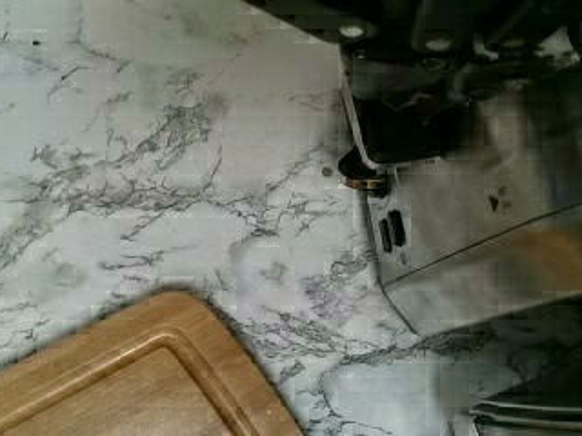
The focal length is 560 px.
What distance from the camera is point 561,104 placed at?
14.7cm

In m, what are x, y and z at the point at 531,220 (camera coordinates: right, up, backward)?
(0.067, -0.001, -0.155)

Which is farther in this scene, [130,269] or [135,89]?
[135,89]

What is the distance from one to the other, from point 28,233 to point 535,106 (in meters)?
0.243

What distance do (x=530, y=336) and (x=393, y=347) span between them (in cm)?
7.8

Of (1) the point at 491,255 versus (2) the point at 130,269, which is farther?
(2) the point at 130,269

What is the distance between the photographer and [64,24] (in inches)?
12.52

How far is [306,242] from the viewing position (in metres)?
0.302

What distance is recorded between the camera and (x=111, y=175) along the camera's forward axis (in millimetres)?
299

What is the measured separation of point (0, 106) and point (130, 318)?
13.7cm

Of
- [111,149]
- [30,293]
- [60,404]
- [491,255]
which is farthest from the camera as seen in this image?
[111,149]

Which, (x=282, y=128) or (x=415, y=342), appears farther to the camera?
(x=282, y=128)

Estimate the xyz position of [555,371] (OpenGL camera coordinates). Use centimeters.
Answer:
(14.0, -8.1, -29.4)

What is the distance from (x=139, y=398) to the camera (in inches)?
10.12

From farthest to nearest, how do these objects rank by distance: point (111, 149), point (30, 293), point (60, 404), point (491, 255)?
point (111, 149)
point (30, 293)
point (60, 404)
point (491, 255)

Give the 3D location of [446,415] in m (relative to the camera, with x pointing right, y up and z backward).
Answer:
(0.080, -0.102, -0.289)

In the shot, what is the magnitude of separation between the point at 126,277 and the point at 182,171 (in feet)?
0.205

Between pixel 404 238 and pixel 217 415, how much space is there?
4.62 inches

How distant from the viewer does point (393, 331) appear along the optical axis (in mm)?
296

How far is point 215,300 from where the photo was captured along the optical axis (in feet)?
0.949

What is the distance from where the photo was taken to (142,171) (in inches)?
11.87

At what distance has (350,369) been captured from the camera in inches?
11.37
